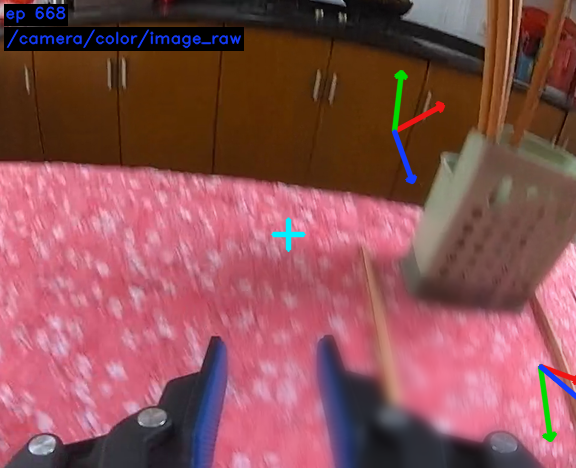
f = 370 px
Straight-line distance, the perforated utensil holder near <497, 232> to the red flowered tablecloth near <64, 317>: 32.1 cm.
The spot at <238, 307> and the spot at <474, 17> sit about 214.7 cm from each other.
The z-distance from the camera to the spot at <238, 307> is 25.7 cm.
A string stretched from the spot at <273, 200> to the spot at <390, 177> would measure 127.1 cm.
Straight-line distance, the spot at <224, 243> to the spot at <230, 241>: 0.7 cm.
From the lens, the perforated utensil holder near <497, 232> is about 25.0 cm away.
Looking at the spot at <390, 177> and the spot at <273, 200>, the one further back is the spot at <390, 177>.
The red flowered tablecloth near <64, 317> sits 21.7 cm from the camera.
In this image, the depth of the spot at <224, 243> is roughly 31.1 cm.
